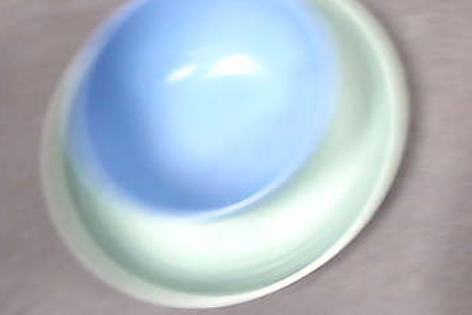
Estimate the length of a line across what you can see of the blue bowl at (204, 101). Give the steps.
Real span ~ 13.6 cm
Edges: (83, 67), (329, 119)
Span in the image = sqrt((329 - 83)**2 + (119 - 67)**2) = 251 px
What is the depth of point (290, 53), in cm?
34.4
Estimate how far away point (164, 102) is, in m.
0.359
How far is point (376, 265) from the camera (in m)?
0.322
